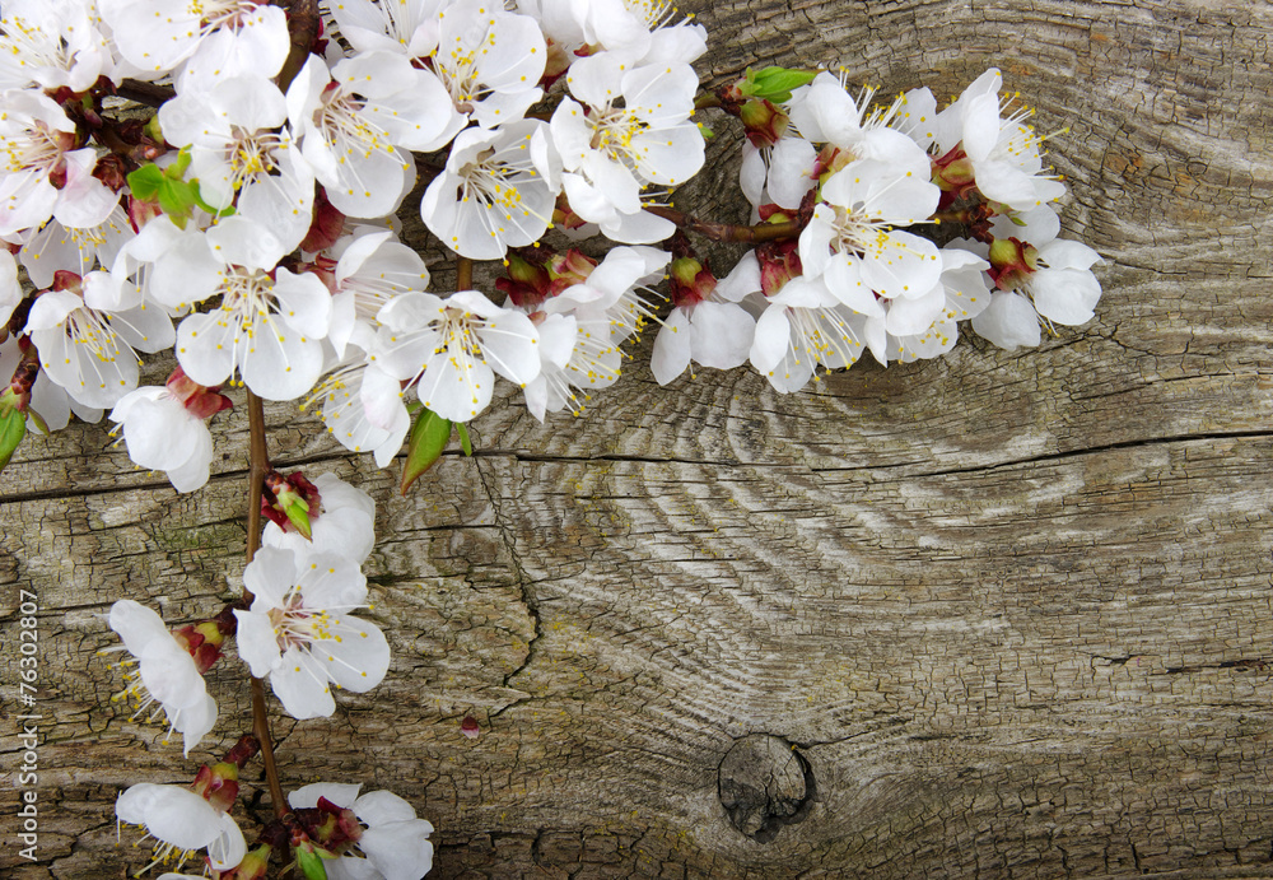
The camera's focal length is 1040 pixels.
Question: Planning a pinch grasp on the cluster of white flowers at (876,241): how wide is it (cm)? Number only.
Answer: 5.0

Question: For this image, determine the depth of the knot in wood at (765,786). Report lengths in cm. Number only.
Answer: 20.9

Question: Give me the width of the cherry blossom flower at (626,141), please. Report lengths in cm. Number only.
Answer: 2.7

Question: What is the depth value of the cluster of white flowers at (876,241) (cm)? Number only.
Answer: 17.4

Question: Width across the green leaf at (424,446), please. Report lengths in cm. Number only.
Answer: 0.6

Question: I need the length of the green leaf at (424,446). Report lengths in cm. Number only.
Answer: 1.4

Question: How far away from the viewer does the green leaf at (424,446) sit (cm)? Number only.
Answer: 16.9

Question: how long is the cluster of white flowers at (876,241)
Report lengths in cm. Number only.
Answer: 7.3

